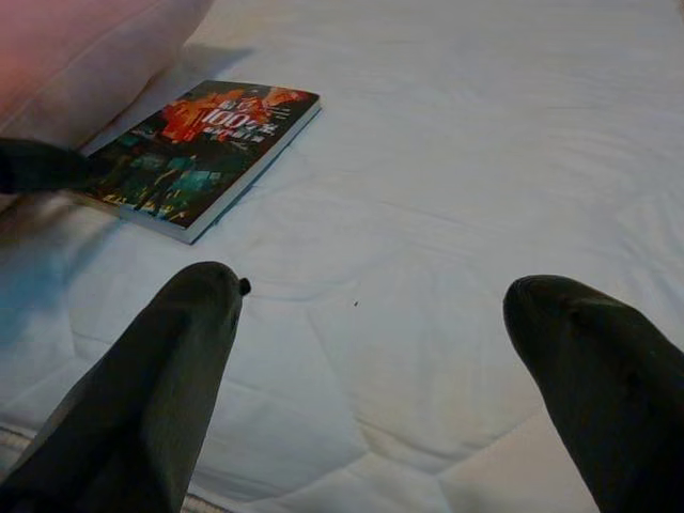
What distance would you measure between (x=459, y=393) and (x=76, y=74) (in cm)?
34.4

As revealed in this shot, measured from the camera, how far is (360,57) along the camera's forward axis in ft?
1.541

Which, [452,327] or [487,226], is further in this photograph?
[487,226]

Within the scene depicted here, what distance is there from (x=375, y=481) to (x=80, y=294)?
0.214 m

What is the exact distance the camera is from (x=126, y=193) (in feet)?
1.038

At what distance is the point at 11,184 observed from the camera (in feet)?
0.841

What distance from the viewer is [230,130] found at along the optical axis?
36.1cm

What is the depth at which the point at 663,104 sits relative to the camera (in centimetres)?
37.4

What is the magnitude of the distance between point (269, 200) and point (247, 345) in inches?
4.48

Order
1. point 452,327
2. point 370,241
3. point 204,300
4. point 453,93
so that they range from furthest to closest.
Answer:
point 453,93
point 370,241
point 452,327
point 204,300

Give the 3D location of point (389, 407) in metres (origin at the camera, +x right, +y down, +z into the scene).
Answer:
(0.024, 0.080, 0.225)

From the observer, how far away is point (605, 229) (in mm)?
280

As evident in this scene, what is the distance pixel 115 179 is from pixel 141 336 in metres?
0.307

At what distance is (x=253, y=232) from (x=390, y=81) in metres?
0.230

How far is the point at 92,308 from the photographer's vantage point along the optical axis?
0.272m

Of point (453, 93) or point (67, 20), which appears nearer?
point (67, 20)

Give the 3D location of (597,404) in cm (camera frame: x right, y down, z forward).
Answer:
(4.2, 2.5, 7.2)

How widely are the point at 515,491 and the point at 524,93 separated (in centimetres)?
33.7

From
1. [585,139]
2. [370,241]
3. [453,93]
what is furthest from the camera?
[453,93]

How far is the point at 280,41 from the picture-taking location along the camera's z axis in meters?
0.514

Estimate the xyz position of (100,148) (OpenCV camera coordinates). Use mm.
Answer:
(-203, -89, 363)

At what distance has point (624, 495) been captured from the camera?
6.9 centimetres

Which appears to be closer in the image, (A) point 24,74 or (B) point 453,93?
(A) point 24,74
